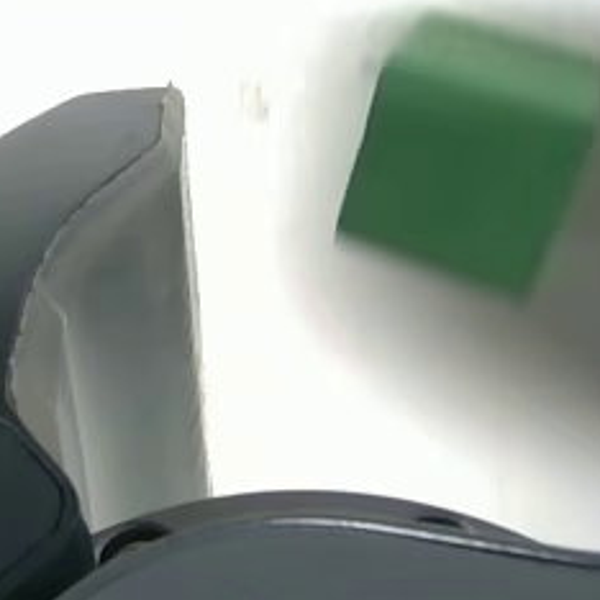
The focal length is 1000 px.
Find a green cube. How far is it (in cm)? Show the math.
Pixel: (480, 126)
Edge pixels: (372, 110), (574, 186)
Span in pixels = sqrt((574 - 372)^2 + (186 - 110)^2) = 216 px
Actual span: about 4.0 cm
Distance from the camera = focal length * actual span / span in pixels = 1000 * 4.0 / 216 = 18.5 cm
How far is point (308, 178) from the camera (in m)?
0.247
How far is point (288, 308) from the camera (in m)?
0.263
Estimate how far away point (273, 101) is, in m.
0.243
